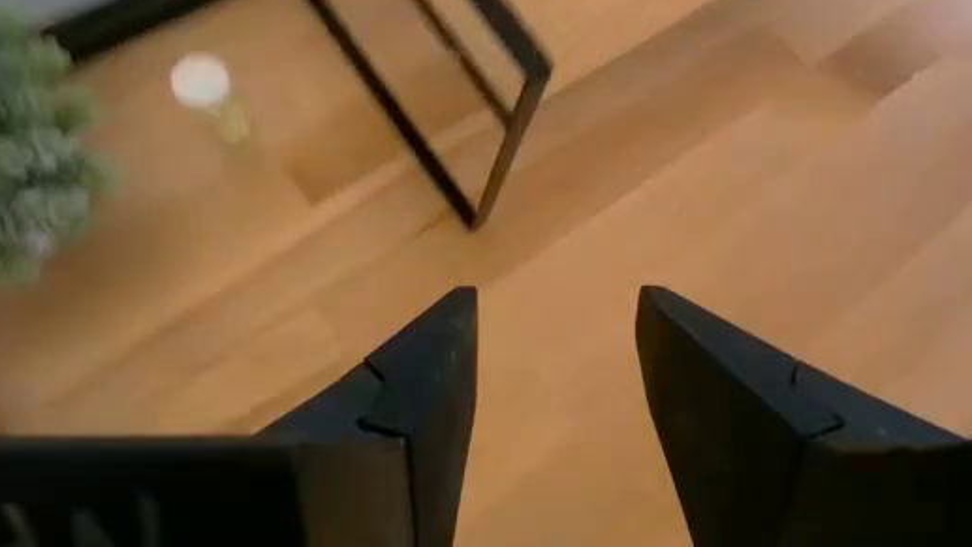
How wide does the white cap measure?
About 0.028 m.
